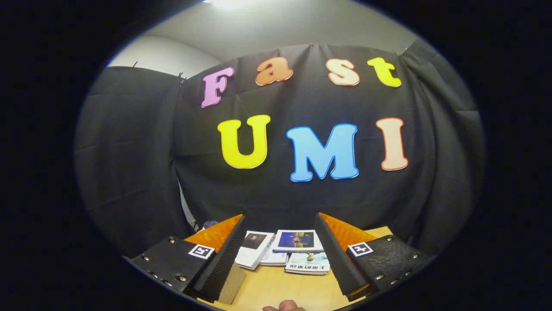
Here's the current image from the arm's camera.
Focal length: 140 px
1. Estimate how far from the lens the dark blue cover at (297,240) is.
21.1 inches
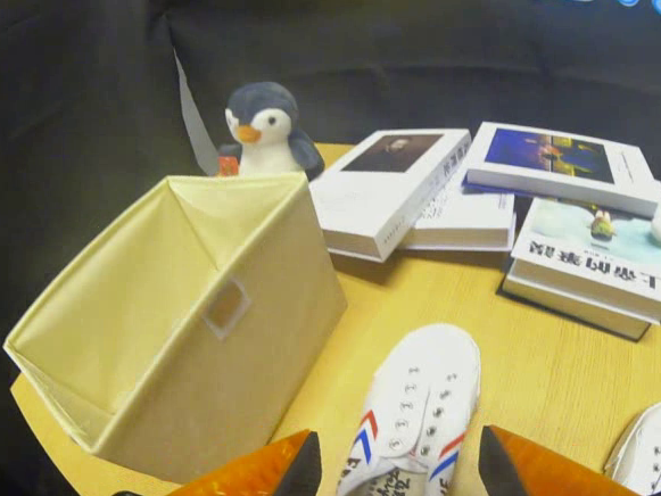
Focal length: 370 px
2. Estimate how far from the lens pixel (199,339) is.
8.5 inches
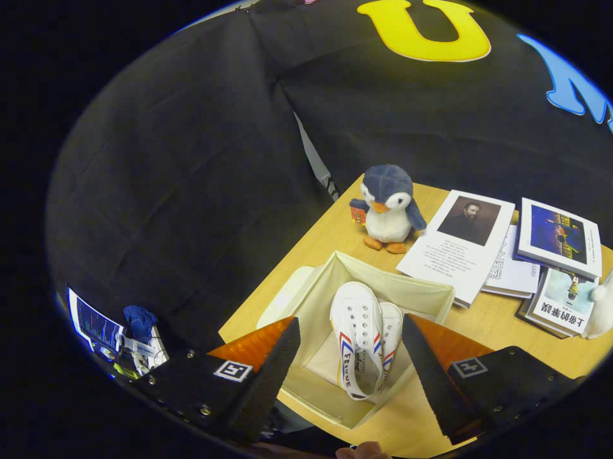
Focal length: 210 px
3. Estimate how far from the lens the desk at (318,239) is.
24.0 inches
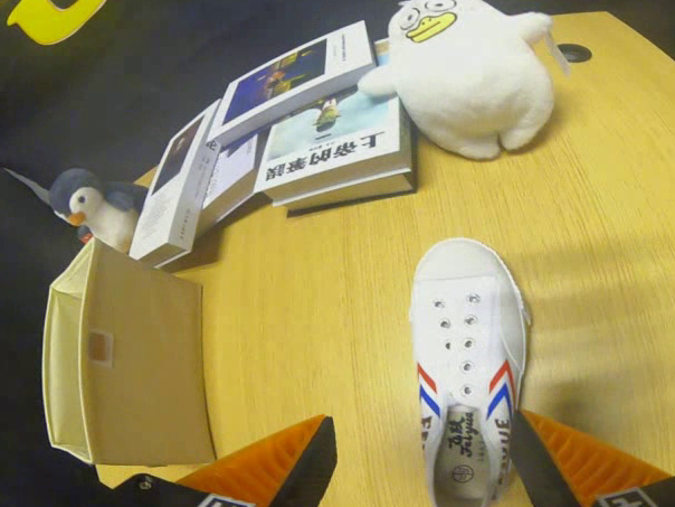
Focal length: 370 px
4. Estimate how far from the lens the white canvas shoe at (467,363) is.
8.7 inches
